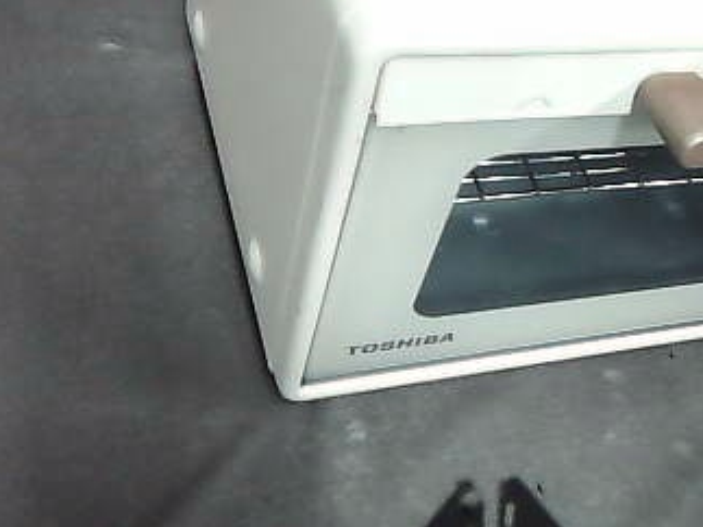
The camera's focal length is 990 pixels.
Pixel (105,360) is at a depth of 0.397m.
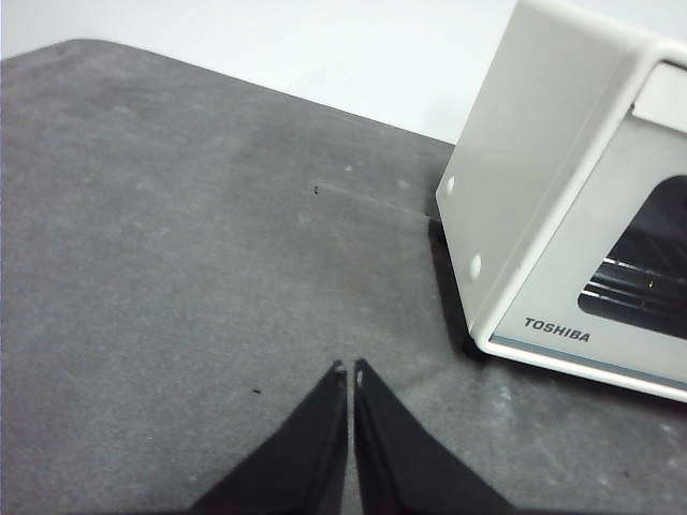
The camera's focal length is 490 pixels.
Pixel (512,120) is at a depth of 0.312m.
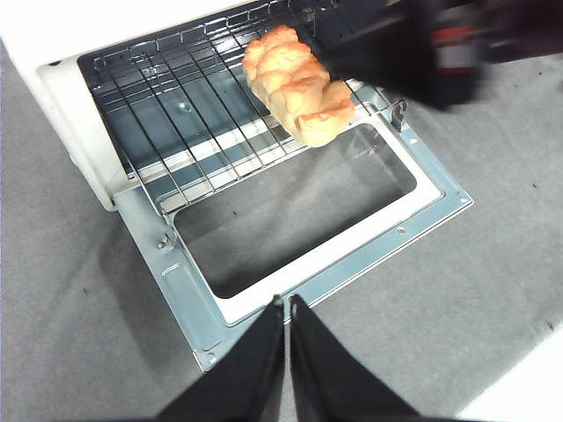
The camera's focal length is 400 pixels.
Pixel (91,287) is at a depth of 0.343m.
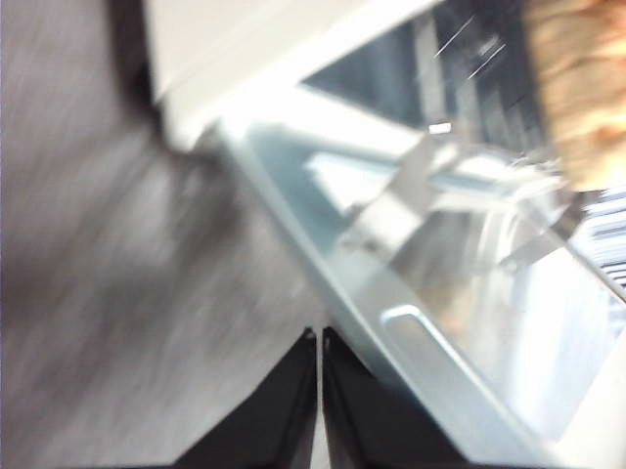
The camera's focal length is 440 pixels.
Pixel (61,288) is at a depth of 0.135m.
